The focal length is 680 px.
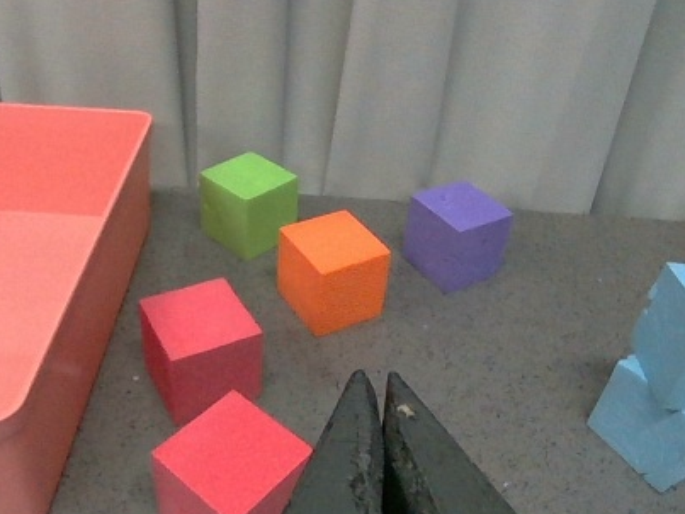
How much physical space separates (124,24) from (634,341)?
466mm

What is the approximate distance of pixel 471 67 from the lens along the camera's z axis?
61.6cm

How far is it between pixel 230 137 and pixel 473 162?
9.23 inches

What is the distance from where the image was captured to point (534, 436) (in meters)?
0.447

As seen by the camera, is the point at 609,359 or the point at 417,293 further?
the point at 417,293

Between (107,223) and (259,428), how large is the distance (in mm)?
171

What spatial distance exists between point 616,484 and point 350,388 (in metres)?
0.388

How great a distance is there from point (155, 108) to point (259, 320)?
23.9cm

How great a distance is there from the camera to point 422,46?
0.588 meters

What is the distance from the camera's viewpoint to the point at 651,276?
618mm

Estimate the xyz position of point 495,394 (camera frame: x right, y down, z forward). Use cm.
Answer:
(10.6, 9.5, 47.5)

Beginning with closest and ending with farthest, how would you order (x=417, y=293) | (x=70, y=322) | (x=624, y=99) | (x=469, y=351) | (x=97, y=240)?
(x=70, y=322) < (x=97, y=240) < (x=469, y=351) < (x=417, y=293) < (x=624, y=99)

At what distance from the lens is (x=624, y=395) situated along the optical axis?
1.391 ft

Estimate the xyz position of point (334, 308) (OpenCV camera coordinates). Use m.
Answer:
(-0.007, 0.038, 0.494)

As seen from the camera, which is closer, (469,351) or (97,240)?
(97,240)

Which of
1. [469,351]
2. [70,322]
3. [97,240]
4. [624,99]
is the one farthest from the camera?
[624,99]

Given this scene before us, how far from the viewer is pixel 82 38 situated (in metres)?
0.577

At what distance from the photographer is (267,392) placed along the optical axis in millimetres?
453

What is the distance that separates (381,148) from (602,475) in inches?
13.69

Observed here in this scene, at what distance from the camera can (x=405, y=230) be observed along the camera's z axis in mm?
586

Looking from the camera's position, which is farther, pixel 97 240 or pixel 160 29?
pixel 160 29

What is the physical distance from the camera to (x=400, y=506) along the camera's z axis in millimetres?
80

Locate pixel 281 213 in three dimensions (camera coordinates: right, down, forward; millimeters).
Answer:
(-53, -37, 581)
